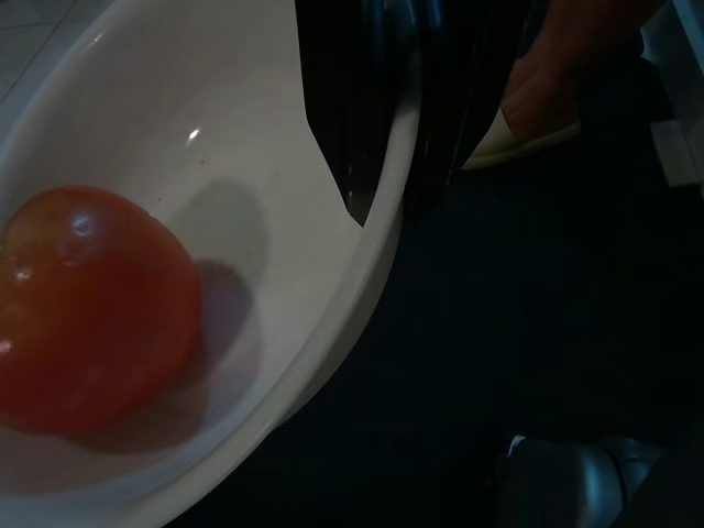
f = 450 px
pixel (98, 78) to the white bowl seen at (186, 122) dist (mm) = 34
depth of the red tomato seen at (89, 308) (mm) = 100
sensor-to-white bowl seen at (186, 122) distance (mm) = 161
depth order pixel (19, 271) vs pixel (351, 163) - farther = pixel (19, 271)
